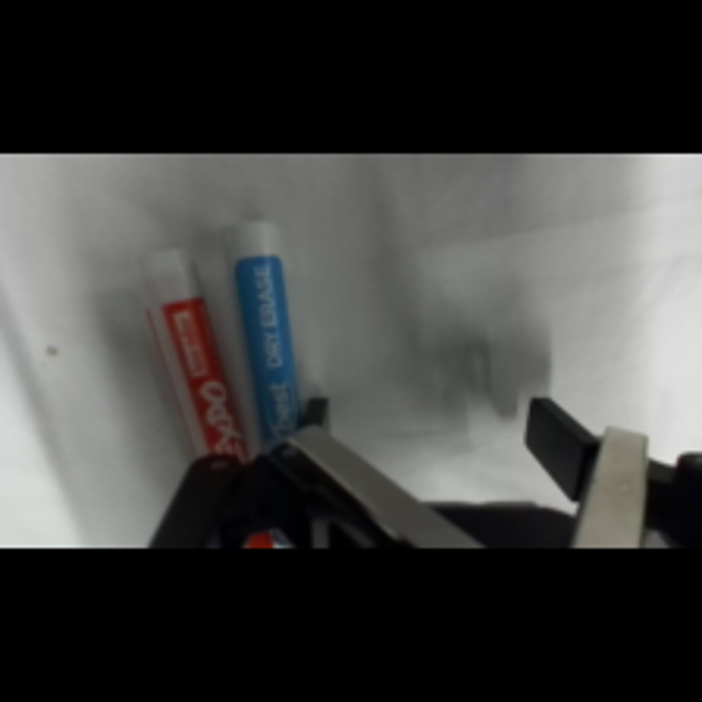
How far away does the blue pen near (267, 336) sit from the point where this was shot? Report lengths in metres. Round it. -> ~0.14 metres
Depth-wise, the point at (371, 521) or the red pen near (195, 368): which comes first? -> the point at (371, 521)
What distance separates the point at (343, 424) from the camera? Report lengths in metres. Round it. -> ~0.16 metres
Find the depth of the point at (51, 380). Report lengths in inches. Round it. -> ~5 inches
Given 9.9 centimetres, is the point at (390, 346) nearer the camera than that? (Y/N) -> N
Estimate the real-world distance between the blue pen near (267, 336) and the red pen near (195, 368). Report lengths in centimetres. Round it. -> ~3 centimetres
